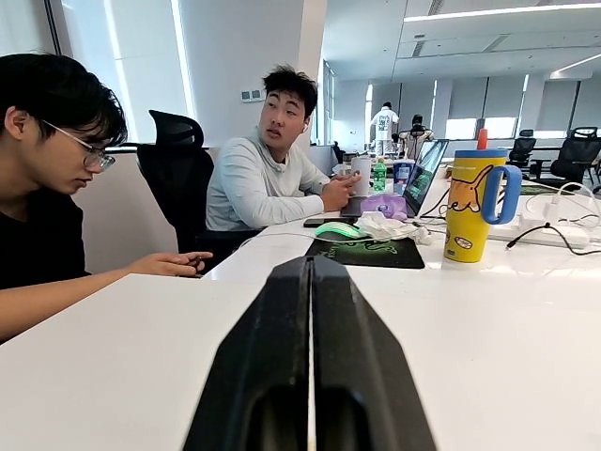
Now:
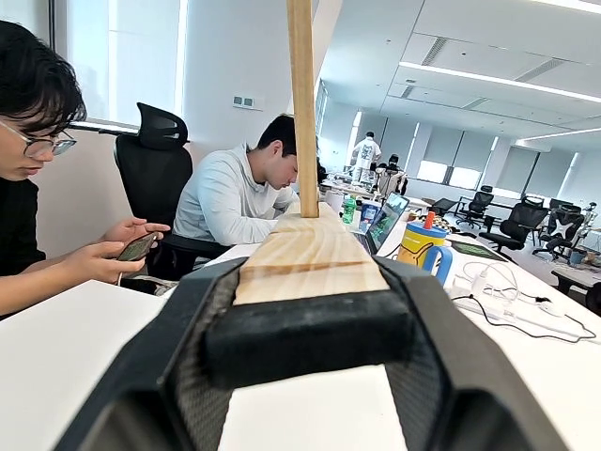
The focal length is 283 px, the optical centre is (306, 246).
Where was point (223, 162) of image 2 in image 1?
[240, 145]
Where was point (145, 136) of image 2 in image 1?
[163, 143]
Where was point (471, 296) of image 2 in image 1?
[548, 225]
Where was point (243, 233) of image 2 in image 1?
[273, 213]
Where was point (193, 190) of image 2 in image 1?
[217, 182]
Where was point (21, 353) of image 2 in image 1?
[64, 347]
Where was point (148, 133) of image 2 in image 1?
[166, 140]
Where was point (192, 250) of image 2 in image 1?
[226, 238]
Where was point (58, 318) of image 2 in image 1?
[101, 311]
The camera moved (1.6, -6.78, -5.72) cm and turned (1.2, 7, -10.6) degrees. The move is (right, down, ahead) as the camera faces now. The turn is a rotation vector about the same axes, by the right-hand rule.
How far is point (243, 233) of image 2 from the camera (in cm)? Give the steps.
Match in image 1: (273, 213)
Lens distortion: small
Corrected for the turn = (273, 213) rotated by (-1.2, -7, 10.6) degrees = (244, 210)
Disparity in y = 210 - 233 = -23 px
Pixels from centre = 210 - 246 = -36 px
Depth = (focal length · move down - pixels from centre · move ahead) / disparity = (283 · (-6.78) - (-36) · (-5.72)) / (-23) = (-1918.74 - 205.92) / (-23) = -2124.66 / (-23) = 92.4 cm
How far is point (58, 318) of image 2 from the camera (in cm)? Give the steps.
Match in image 1: (101, 311)
Lens distortion: small
Corrected for the turn = (101, 311) rotated by (-1.2, -7, 10.6) degrees = (32, 278)
Disparity in y = 278 - 318 = -40 px
Pixels from centre = 278 - 246 = 32 px
Depth = (focal length · move down - pixels from centre · move ahead) / disparity = (283 · (-6.78) - 32 · (-5.72)) / (-40) = (-1918.74 - (-183.04)) / (-40) = -1735.7 / (-40) = 43.4 cm
